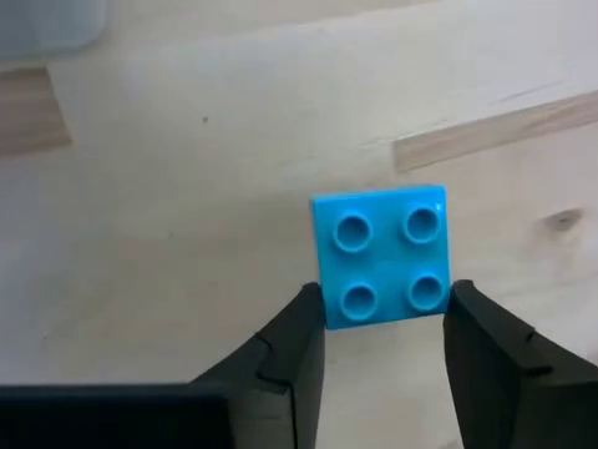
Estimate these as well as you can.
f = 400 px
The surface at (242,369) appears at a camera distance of 6.3 centimeters.
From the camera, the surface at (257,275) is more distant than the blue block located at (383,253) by 4.1 centimeters.
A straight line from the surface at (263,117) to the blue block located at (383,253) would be 6.3 centimeters long.
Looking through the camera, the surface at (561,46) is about 14.8 centimeters away.
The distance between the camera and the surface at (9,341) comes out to 12.3 centimeters.
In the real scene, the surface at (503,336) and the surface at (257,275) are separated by 8.1 centimeters, point to point.
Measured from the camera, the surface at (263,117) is 13.0 centimeters away.
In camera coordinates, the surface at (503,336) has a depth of 6.9 centimeters.
